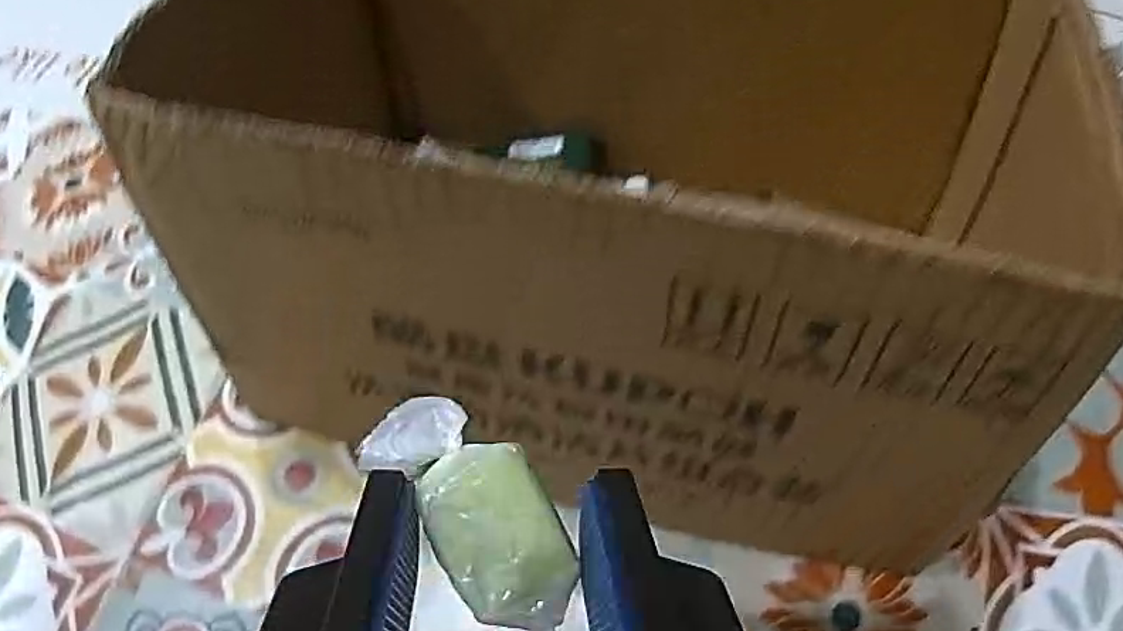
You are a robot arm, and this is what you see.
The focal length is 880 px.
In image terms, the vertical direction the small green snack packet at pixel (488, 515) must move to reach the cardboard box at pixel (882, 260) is up.
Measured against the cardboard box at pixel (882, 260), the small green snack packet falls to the left in the image.
